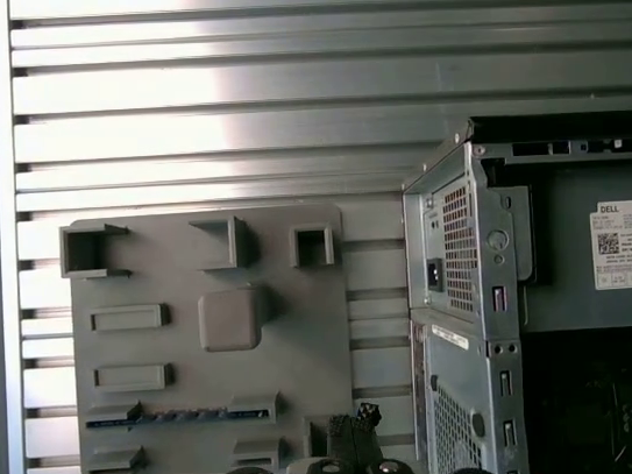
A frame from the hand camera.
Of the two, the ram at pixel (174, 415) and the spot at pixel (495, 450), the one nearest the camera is the spot at pixel (495, 450).
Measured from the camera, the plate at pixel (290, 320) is 366 millimetres away.
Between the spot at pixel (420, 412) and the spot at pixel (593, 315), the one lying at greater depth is the spot at pixel (420, 412).
